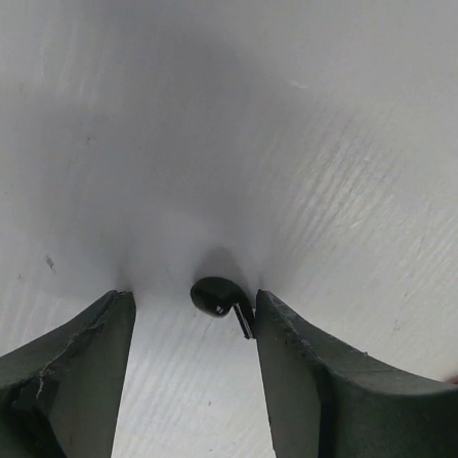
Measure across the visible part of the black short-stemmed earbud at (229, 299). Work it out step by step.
Actual size ≈ 1.4 cm
Opposite edges: (219, 317), (238, 286)
Apparent size = sqrt((238 - 219)^2 + (317 - 286)^2) = 36 px
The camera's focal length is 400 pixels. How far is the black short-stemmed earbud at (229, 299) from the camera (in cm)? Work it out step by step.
Distance = focal length * actual size / apparent size = 400 * 1.4 / 36 = 15.6 cm
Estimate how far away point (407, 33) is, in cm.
11.5
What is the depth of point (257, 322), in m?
0.14
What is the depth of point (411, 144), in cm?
12.7
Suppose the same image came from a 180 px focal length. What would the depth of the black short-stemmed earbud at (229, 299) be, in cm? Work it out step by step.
Distance = focal length * actual size / apparent size = 180 * 1.4 / 36 = 7.0 cm
